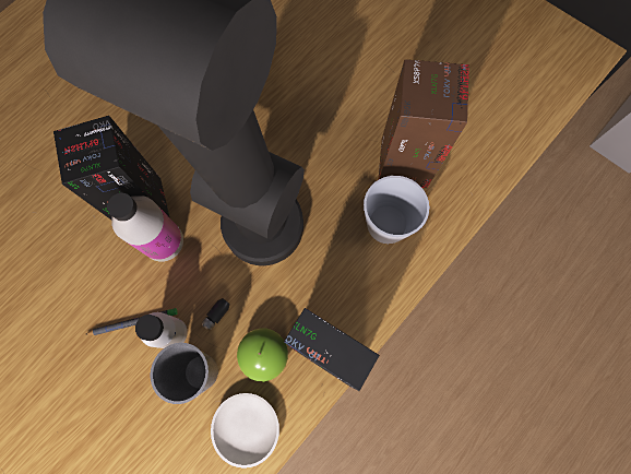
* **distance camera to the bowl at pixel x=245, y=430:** 64.7 cm
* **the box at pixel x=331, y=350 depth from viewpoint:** 51.4 cm
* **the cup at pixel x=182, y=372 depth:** 65.4 cm
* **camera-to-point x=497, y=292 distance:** 146.2 cm
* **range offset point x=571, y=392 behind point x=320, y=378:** 72.7 cm
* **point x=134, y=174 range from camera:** 58.8 cm
